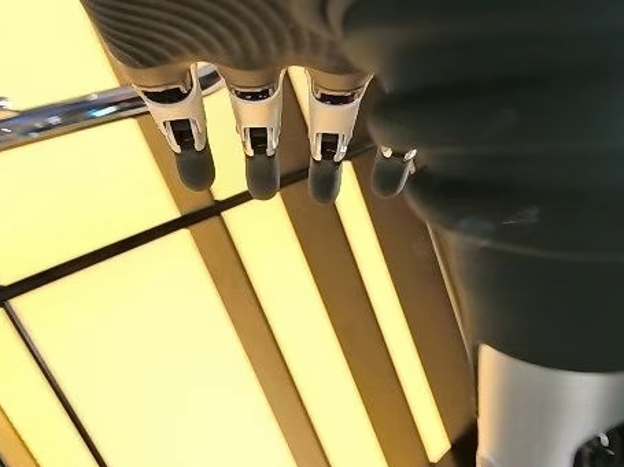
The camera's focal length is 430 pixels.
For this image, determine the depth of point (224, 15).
7.6 cm
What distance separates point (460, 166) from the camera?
6.3 cm
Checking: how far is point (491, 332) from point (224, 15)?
6.9 cm
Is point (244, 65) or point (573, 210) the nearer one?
point (573, 210)
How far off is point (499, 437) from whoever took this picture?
8.0 cm
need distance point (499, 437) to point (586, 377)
2.2 cm
